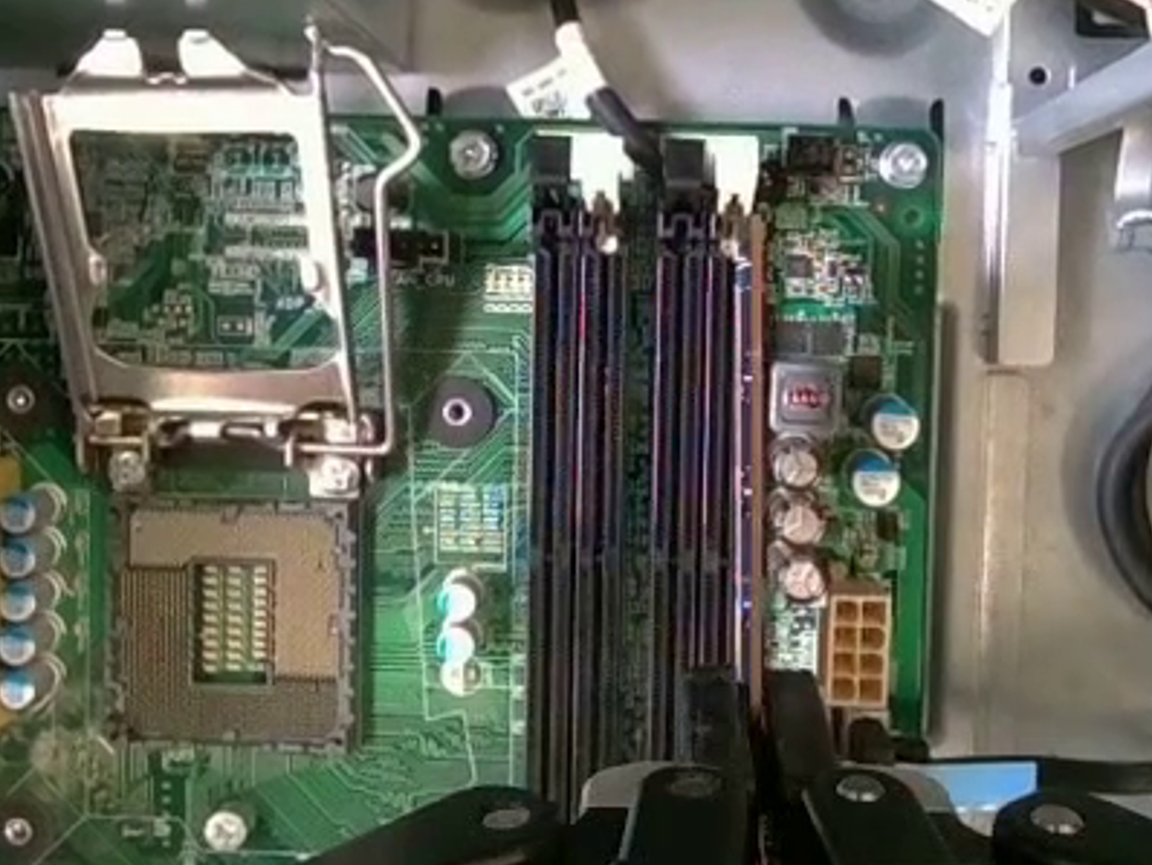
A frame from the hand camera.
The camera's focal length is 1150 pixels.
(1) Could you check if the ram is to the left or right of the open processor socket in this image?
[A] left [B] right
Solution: B
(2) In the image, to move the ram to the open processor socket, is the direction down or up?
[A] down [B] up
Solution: A
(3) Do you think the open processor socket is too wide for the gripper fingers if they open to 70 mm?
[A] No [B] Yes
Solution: A
